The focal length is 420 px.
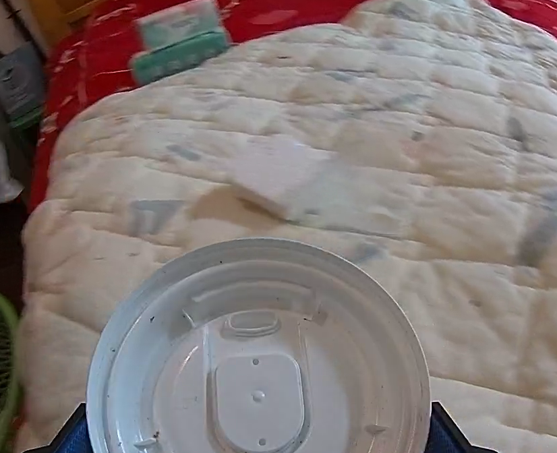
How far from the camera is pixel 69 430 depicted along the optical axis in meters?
0.085

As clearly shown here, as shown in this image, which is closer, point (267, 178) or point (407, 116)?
point (267, 178)

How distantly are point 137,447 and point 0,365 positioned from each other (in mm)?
590

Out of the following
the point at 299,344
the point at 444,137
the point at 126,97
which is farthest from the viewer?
the point at 126,97

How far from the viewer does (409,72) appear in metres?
0.433

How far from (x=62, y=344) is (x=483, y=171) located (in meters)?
0.320

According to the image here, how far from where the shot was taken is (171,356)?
0.363ft

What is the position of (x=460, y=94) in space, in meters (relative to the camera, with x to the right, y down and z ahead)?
(0.184, -0.140, 0.380)

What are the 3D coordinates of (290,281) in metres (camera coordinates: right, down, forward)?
(0.003, 0.016, 0.119)

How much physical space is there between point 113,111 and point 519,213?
1.555ft

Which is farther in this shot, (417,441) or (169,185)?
(169,185)

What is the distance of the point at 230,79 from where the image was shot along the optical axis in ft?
1.629

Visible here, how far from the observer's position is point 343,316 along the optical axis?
0.114 m

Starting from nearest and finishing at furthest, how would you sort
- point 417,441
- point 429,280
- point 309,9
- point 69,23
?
point 417,441 < point 429,280 < point 309,9 < point 69,23

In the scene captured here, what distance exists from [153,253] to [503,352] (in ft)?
0.736

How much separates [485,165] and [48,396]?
1.131 feet

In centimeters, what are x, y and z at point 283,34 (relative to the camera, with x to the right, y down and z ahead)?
(1.1, -29.7, 59.1)

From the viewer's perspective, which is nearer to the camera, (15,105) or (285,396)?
(285,396)

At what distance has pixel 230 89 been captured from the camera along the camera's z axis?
476mm

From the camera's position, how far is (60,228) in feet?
1.066

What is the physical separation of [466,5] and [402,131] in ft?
1.596

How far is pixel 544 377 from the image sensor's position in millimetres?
162

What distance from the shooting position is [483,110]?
35.2 centimetres
